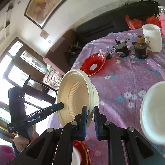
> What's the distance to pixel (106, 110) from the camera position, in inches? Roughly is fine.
10 in
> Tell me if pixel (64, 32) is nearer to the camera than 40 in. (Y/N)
N
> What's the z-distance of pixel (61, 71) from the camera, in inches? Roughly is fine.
59 in
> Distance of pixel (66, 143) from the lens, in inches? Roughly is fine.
2 in
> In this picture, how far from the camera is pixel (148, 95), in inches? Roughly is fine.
5 in
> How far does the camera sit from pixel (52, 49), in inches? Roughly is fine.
50 in
